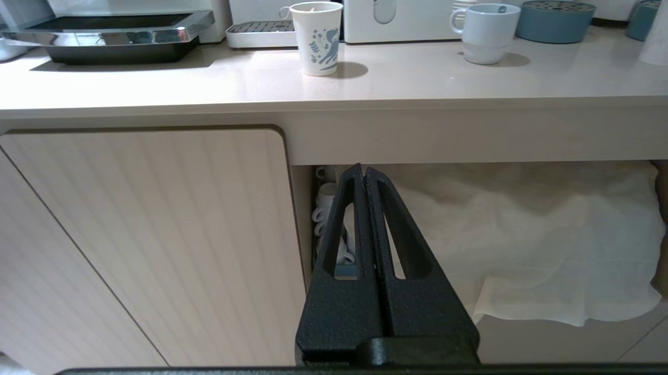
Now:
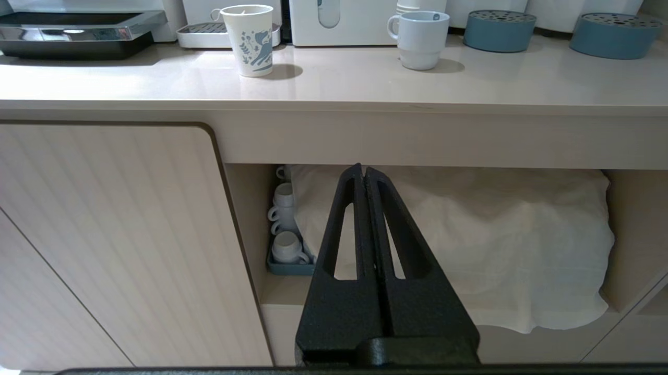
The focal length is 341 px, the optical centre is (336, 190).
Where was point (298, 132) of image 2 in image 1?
[372, 131]
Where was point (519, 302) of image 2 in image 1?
[571, 296]
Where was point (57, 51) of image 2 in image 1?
[109, 56]
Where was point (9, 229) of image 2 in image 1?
[62, 239]
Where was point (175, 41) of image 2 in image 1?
[221, 42]
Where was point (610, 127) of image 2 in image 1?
out of view
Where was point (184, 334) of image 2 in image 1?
[229, 338]
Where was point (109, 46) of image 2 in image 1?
[164, 48]
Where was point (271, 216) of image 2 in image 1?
[316, 217]
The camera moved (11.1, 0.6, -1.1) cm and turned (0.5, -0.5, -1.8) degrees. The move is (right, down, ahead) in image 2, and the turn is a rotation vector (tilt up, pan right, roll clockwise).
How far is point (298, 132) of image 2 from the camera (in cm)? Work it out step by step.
In image 1: (372, 131)
Lens distortion: small
Without the rotation = (372, 131) rotated by (-0.5, 0.5, 1.8) degrees = (377, 135)
Shift in x = 377 - 298 = 79 px
Pixels from centre = 377 - 336 = 41 px
Depth = (focal length * move right - pixels from centre * move ahead) / shift = (341 * 11.1 - 41 * (-1.1)) / 79 = (3785.1 - (-45.1)) / 79 = 3830.2 / 79 = 48.5 cm
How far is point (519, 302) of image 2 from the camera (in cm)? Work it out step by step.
In image 1: (571, 296)
Lens distortion: small
Without the rotation = (571, 296) rotated by (-0.5, 0.5, 1.8) degrees = (573, 307)
Shift in x = 573 - 519 = 54 px
Pixels from centre = 573 - 336 = 237 px
Depth = (focal length * move right - pixels from centre * move ahead) / shift = (341 * 11.1 - 237 * (-1.1)) / 54 = (3785.1 - (-260.7)) / 54 = 4045.8 / 54 = 74.9 cm
